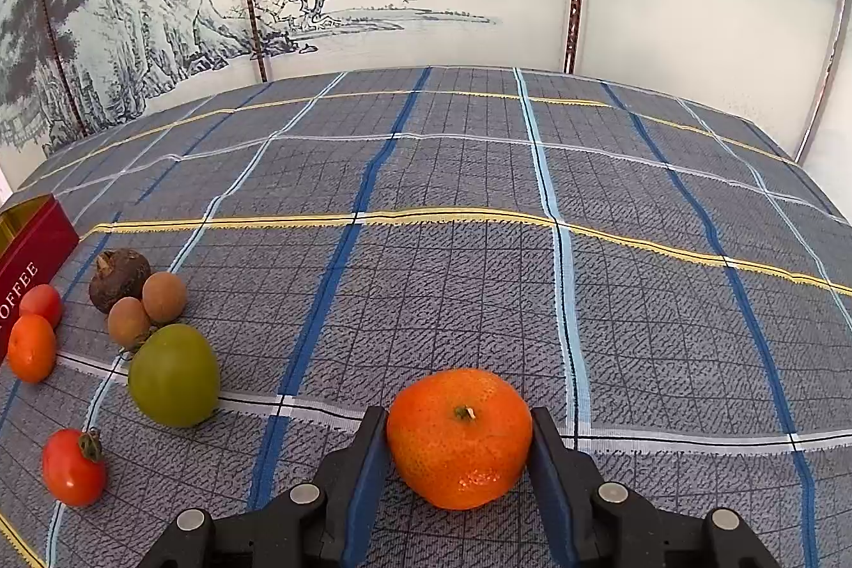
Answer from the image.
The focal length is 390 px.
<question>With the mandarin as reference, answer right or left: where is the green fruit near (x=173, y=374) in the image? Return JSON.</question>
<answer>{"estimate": "left"}</answer>
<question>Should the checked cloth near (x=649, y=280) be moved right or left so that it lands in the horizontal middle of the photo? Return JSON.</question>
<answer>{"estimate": "left"}</answer>
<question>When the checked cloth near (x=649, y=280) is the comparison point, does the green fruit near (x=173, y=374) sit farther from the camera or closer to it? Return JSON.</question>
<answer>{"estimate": "closer"}</answer>
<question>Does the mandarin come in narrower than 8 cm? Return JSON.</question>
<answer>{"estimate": true}</answer>
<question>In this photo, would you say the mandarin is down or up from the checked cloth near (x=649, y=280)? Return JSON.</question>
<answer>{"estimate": "down"}</answer>
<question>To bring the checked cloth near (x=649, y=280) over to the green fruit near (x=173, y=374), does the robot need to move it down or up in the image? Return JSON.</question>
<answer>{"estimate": "down"}</answer>
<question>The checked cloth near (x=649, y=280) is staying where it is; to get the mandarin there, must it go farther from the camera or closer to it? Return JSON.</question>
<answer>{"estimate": "farther"}</answer>
